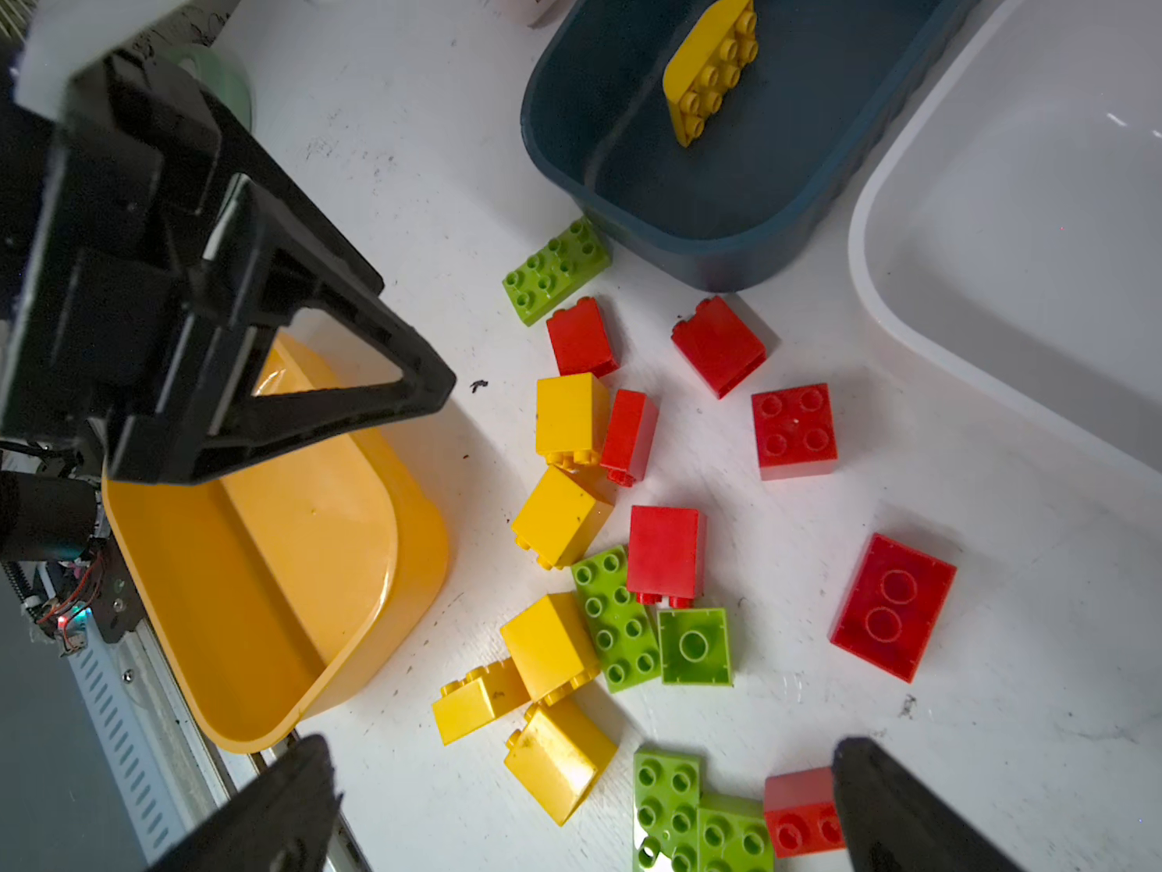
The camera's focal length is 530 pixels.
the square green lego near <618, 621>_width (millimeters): 32
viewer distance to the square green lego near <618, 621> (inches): 10.6
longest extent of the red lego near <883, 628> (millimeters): 47
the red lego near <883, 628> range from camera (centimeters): 22.1
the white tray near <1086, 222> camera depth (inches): 9.1
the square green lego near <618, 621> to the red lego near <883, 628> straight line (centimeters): 11.8
